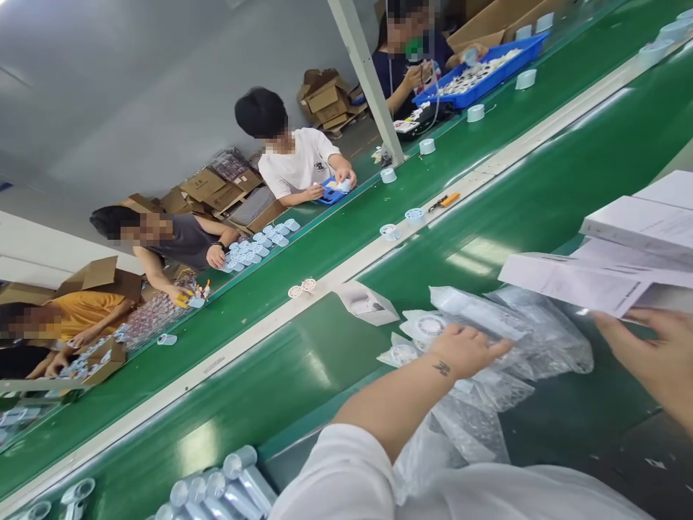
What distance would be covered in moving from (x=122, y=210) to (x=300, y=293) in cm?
97.7

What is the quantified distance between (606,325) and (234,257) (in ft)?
3.619

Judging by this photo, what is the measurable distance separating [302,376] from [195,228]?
1.142 meters

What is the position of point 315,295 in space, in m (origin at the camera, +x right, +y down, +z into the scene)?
(-0.114, 0.166, 0.781)

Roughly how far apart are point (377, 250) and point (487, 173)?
1.624 ft

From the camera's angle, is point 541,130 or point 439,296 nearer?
point 439,296

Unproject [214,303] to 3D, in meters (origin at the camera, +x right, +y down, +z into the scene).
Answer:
(-0.610, 0.265, 0.958)

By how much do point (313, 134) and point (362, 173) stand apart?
34.5 cm

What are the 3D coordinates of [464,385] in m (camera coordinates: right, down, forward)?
(0.221, 0.320, 0.477)

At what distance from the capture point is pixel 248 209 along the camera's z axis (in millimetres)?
1942

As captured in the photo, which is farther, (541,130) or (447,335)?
(541,130)

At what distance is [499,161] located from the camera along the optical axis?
85.5 centimetres

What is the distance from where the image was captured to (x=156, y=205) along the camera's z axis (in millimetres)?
2944

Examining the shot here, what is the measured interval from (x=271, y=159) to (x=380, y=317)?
3.685 ft

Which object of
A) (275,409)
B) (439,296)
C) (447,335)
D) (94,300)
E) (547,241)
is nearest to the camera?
(447,335)

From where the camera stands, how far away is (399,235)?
0.789m

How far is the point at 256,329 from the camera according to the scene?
78.1 cm

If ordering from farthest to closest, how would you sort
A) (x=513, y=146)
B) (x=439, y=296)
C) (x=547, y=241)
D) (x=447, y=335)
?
(x=513, y=146), (x=547, y=241), (x=439, y=296), (x=447, y=335)

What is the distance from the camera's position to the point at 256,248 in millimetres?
998

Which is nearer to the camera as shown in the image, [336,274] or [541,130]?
[336,274]

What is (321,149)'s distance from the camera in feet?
3.684

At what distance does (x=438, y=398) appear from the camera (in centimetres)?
34.0

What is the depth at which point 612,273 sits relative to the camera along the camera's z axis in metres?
0.392
